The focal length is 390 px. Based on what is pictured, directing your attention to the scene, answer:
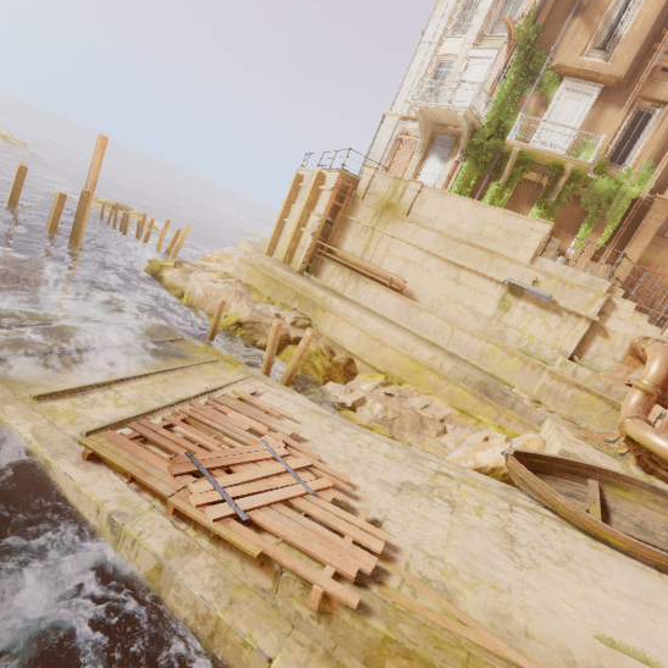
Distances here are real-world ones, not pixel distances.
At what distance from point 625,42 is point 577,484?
61.5ft

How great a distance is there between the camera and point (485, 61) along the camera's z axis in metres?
20.0

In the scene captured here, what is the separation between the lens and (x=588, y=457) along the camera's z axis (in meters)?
10.0

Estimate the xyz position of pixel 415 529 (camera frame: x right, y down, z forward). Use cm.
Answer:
(147, 357, 721)

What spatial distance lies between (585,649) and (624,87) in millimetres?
21364

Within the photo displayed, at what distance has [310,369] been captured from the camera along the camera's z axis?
14.9 meters

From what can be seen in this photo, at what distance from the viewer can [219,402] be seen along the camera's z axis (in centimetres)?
969

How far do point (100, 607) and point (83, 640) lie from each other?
1.31 ft

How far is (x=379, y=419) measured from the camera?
12752 mm

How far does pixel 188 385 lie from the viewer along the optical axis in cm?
1031

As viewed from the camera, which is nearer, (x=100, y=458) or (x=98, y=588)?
(x=98, y=588)

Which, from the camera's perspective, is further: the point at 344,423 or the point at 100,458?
the point at 344,423

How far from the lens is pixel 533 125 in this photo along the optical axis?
17481mm

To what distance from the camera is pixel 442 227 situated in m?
16.2

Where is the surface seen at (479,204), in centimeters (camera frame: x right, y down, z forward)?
(556, -500, 1548)

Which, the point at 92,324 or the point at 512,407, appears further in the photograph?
the point at 512,407

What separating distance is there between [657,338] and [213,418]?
12.8 metres

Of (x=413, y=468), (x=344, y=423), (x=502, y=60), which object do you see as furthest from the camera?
(x=502, y=60)

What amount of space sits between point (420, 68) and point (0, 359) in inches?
947

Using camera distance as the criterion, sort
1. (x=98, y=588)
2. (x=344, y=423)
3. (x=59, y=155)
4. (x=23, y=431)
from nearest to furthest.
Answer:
(x=98, y=588), (x=23, y=431), (x=344, y=423), (x=59, y=155)

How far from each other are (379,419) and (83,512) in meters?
8.72

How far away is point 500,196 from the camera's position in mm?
19487

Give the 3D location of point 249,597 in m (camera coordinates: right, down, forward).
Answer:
(-1.16, 3.59, 5.24)
